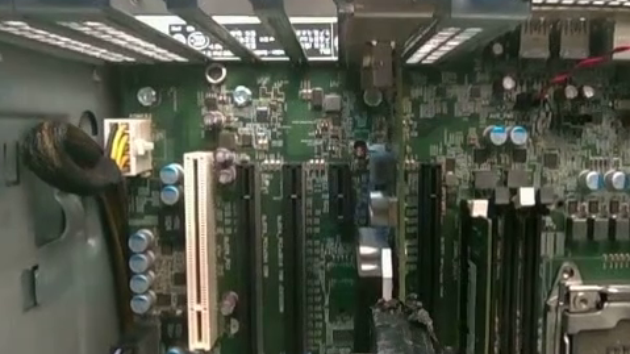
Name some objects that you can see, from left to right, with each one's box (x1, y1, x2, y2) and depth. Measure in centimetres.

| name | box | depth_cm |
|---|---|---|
| black cable bundle | [22, 121, 132, 333] | 17.4 |
| blue cylindrical capacitor | [128, 229, 155, 254] | 23.3 |
| blue cylindrical capacitor | [129, 251, 155, 274] | 23.3 |
| blue cylindrical capacitor | [129, 271, 155, 293] | 23.3 |
| blue cylindrical capacitor | [130, 291, 155, 315] | 23.3 |
| blue cylindrical capacitor | [159, 163, 184, 186] | 23.2 |
| blue cylindrical capacitor | [160, 186, 182, 205] | 23.2 |
| white PCI slot | [183, 151, 218, 350] | 22.7 |
| blue cylindrical capacitor | [509, 126, 529, 147] | 23.8 |

